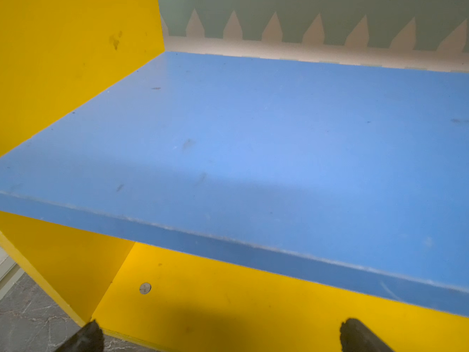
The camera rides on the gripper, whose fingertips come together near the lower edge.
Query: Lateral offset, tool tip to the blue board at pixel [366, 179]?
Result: In the left-right direction, the blue board at pixel [366, 179] is displaced from the claw by 6.0 cm right.
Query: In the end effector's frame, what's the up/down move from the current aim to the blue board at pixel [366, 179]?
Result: According to the wrist camera, the blue board at pixel [366, 179] sits relative to the claw's center line at 5.2 cm up.
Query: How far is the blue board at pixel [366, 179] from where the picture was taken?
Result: Looking through the camera, the blue board at pixel [366, 179] is about 9.8 cm away.
